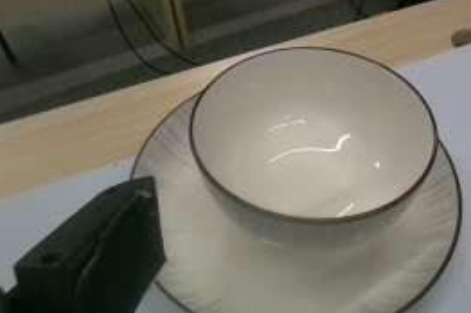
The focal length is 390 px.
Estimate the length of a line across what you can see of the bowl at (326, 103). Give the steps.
Physical span ≈ 11.5 cm
Opposite edges: (189, 135), (435, 135)
Span in pixels = 435 - 189 = 246 px
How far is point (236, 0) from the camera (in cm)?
161.3
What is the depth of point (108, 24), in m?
1.574
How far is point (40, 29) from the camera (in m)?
1.564
